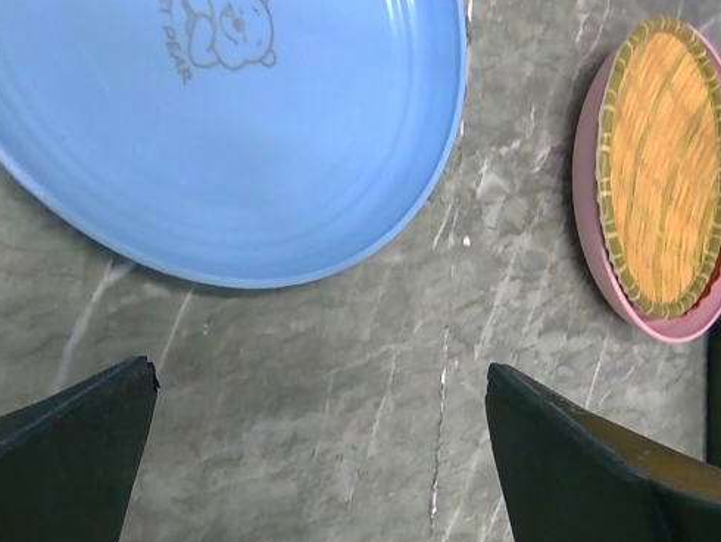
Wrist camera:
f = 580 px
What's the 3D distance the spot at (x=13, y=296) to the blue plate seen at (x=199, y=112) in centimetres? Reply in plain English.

Around 8.8 cm, point to point.

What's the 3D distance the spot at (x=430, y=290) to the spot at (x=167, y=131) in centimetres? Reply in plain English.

Around 14.1 cm, point to point.

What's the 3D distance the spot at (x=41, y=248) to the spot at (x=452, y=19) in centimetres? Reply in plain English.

Around 18.8 cm, point to point.

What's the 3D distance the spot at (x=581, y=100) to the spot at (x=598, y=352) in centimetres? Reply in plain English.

Around 15.4 cm, point to point.

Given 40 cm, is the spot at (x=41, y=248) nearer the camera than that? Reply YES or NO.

YES

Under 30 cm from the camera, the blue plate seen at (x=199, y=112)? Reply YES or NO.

YES

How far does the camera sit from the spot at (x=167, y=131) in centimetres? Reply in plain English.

Roughly 20.0 cm.

